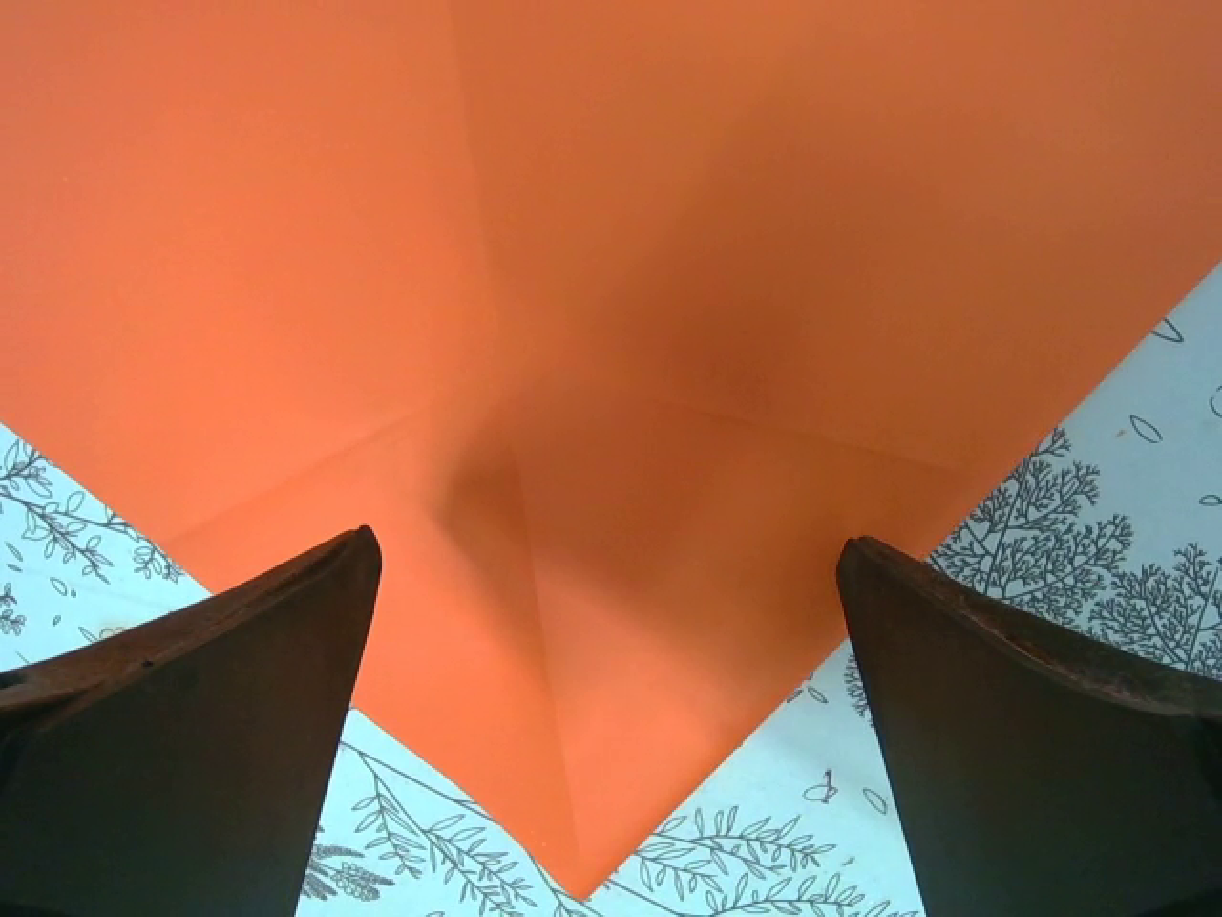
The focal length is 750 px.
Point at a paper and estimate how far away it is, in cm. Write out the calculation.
Location: (625, 306)
Edges: (39, 447), (1030, 447)
Size in pixels = 1030 - 39 = 991 px
True size ≈ 22.5 cm
Distance = focal length * true size / size in pixels = 750 * 22.5 / 991 = 17.0 cm
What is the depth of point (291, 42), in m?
0.15
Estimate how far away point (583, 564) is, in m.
0.17
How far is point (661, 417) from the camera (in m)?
0.16
